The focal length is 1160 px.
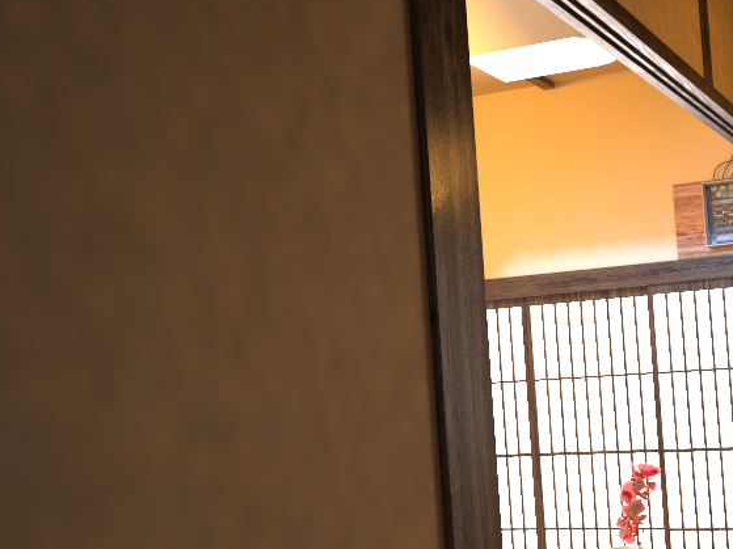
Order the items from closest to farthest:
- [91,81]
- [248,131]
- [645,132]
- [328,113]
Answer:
[91,81] < [248,131] < [328,113] < [645,132]

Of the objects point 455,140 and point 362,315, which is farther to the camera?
point 455,140

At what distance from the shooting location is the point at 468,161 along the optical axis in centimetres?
186

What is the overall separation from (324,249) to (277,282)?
0.12 meters

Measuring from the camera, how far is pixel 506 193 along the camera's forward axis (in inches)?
234

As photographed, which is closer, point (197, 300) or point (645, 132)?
point (197, 300)

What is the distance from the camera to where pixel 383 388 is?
5.16ft

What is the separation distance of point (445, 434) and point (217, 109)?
64 centimetres

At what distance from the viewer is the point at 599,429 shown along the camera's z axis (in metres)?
7.70

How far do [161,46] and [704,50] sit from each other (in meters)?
2.68

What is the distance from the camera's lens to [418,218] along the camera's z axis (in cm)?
172

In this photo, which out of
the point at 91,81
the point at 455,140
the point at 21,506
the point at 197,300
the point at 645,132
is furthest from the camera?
the point at 645,132

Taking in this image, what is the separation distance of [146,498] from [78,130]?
355 mm

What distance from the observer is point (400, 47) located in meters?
1.72

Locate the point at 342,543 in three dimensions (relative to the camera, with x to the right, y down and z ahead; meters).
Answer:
(-0.03, 0.33, 1.44)

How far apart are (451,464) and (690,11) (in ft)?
7.27

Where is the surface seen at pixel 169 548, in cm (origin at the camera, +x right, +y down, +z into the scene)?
(-19, 27, 116)

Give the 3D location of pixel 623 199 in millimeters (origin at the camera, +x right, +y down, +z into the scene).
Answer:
(1260, -369, 5642)

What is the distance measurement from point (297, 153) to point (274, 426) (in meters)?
0.34

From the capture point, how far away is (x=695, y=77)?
134 inches

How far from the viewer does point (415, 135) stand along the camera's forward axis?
1733 millimetres

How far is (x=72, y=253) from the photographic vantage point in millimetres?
1087

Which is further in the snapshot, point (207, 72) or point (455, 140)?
point (455, 140)
